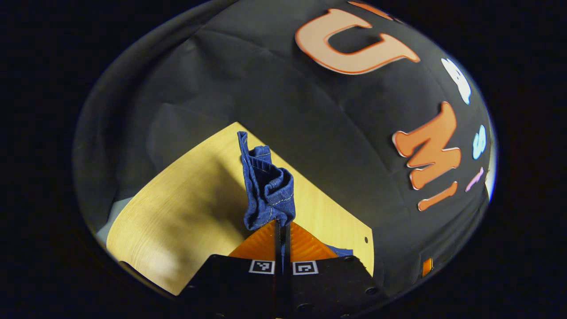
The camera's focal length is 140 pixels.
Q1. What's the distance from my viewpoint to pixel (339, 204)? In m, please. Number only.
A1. 0.696

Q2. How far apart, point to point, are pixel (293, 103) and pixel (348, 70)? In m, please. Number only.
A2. 0.217

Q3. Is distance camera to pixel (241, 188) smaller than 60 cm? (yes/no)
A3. yes

